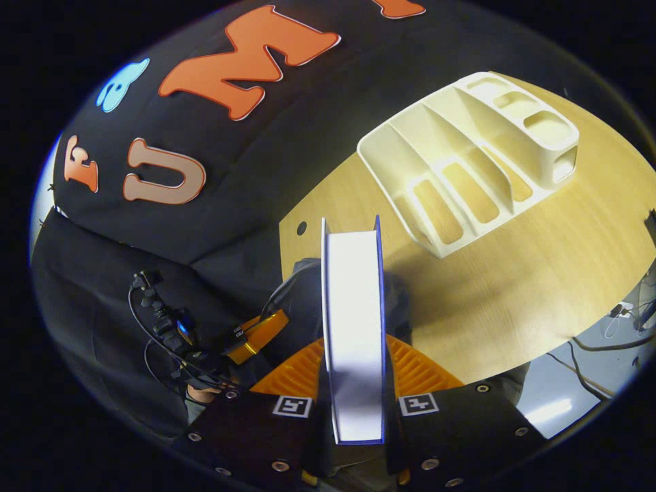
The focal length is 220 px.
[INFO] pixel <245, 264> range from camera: 40.7 inches
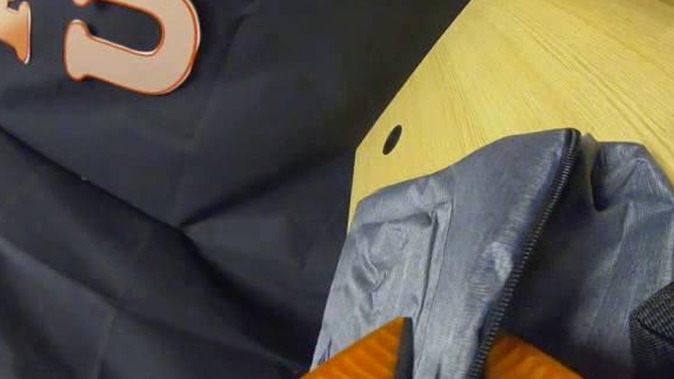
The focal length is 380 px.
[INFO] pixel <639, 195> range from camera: 5.2 inches
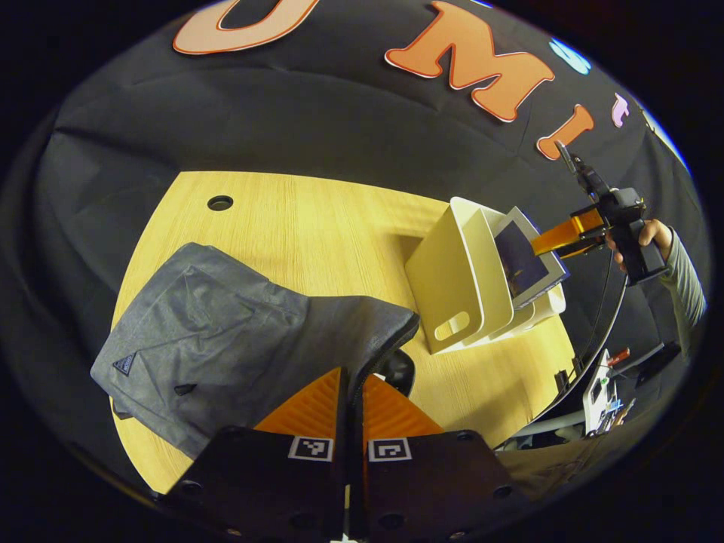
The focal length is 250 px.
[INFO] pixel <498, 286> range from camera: 13.7 inches
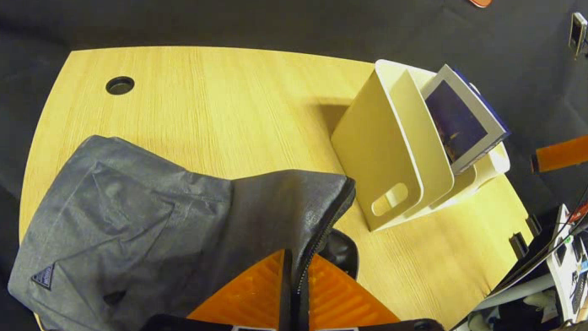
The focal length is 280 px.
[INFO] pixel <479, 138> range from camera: 13.3 inches
